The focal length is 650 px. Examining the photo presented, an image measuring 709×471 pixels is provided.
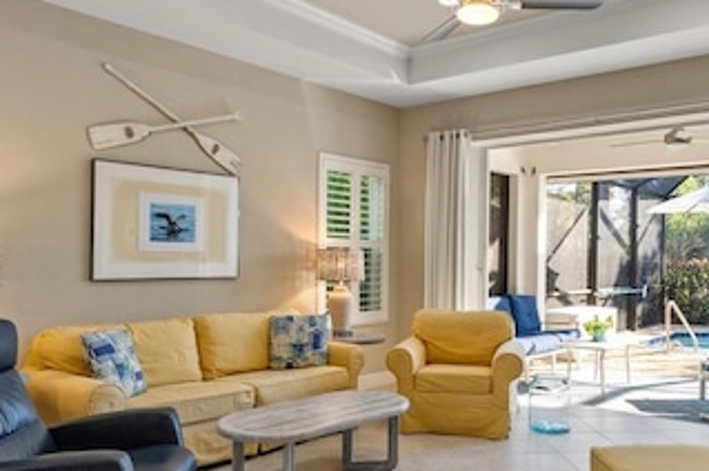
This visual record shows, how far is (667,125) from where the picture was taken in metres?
4.86

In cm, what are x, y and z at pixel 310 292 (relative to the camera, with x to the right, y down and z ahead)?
(-36, 51, 578)

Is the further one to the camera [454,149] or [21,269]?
[454,149]

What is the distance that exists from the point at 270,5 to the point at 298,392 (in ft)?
8.92

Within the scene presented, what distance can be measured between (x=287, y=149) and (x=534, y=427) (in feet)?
10.0

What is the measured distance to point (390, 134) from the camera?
6.55 m

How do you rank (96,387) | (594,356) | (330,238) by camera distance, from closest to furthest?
(96,387)
(330,238)
(594,356)

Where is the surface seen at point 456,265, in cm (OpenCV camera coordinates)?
(99, 29, 604)

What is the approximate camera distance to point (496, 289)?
8559 millimetres

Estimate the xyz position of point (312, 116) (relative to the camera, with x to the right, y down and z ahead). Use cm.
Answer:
(-34, -103, 583)

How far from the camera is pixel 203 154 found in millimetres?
5108

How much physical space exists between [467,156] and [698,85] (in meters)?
2.12

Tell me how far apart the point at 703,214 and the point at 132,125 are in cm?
814

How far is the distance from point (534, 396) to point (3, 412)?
181 inches

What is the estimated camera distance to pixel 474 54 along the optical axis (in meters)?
5.28

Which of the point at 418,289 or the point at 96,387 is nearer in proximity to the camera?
the point at 96,387

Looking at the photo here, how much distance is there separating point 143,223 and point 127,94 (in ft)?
2.90

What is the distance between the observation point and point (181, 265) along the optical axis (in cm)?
493

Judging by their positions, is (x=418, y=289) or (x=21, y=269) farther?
(x=418, y=289)

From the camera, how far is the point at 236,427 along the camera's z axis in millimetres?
3380

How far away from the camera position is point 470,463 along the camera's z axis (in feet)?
13.2

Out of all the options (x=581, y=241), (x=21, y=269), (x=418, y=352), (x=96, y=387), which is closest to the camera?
(x=96, y=387)

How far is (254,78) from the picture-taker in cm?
543
